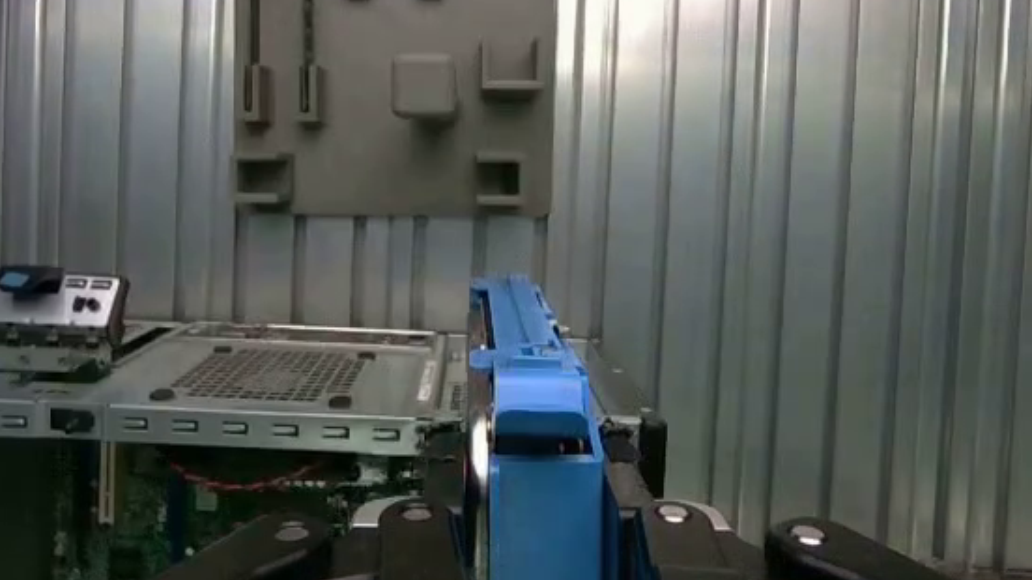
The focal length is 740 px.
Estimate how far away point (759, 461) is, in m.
0.486
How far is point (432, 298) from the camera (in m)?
0.487
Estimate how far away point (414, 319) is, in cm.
48.7
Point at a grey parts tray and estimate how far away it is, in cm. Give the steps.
Position in the image: (397, 0)
Opposite edges: (236, 46), (554, 48)
Size in pixels = sqrt((554 - 236)^2 + (48 - 46)^2) = 318 px
Actual size: about 20.3 cm
Depth = focal length * actual size / size in pixels = 740 * 20.3 / 318 = 47.2 cm
